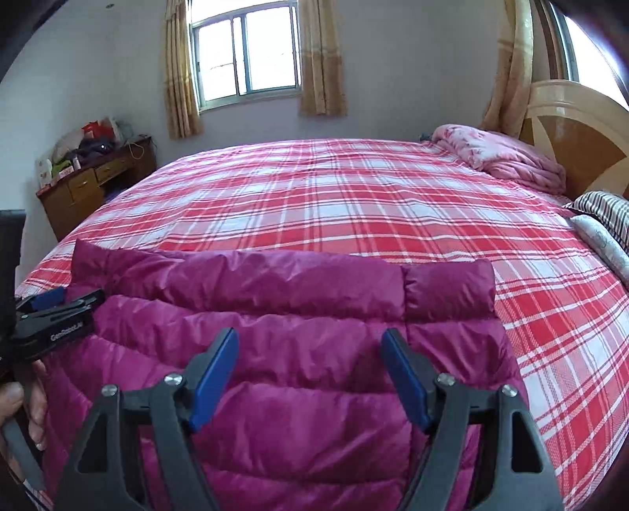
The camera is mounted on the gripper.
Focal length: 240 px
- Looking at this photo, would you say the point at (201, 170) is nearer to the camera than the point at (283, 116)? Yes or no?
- Yes
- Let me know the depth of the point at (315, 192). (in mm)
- ~449 mm
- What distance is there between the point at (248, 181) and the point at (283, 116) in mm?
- ~1561 mm
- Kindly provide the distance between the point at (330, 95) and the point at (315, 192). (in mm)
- ~1573 mm
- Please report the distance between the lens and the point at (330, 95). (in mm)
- ~1496 mm
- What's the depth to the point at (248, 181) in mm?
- ~554 mm
